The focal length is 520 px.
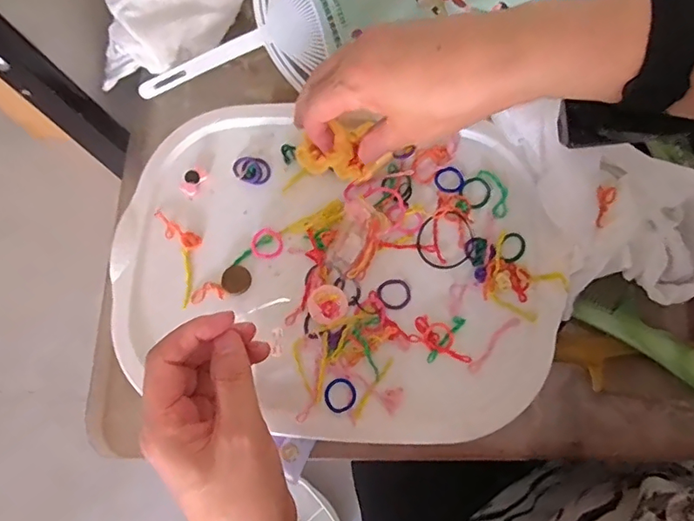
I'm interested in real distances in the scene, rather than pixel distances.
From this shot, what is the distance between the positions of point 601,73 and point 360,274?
0.632 ft

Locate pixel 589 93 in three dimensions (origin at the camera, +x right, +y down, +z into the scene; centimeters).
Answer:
(12.2, -8.4, 26.0)

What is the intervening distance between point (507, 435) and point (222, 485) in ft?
0.646

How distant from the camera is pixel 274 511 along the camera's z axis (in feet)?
0.841

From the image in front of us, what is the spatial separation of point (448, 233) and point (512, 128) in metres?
0.084

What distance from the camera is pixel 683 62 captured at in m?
0.241

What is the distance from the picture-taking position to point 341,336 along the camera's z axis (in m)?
0.359

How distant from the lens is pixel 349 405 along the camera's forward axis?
34.8 centimetres

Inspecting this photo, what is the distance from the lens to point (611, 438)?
0.355 m

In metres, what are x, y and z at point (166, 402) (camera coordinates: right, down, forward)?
(-0.090, 0.071, 0.259)

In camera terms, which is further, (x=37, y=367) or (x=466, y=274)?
(x=37, y=367)

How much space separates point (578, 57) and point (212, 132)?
271 mm

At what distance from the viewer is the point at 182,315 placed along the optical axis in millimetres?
371

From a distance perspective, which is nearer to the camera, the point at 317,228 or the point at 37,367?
the point at 317,228

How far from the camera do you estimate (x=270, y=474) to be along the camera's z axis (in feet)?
0.849

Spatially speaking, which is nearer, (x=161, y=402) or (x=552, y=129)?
(x=161, y=402)

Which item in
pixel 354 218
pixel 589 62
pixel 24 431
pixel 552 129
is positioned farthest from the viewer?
pixel 24 431

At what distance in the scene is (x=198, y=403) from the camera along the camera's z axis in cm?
29.2

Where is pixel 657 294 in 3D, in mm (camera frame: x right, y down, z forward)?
(220, 24, 361)

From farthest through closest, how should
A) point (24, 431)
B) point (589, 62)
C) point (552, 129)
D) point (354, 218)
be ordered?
point (24, 431), point (354, 218), point (552, 129), point (589, 62)

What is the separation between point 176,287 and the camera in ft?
1.239

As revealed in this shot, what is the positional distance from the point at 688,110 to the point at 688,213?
12.7cm

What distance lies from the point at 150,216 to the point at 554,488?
1.325 ft
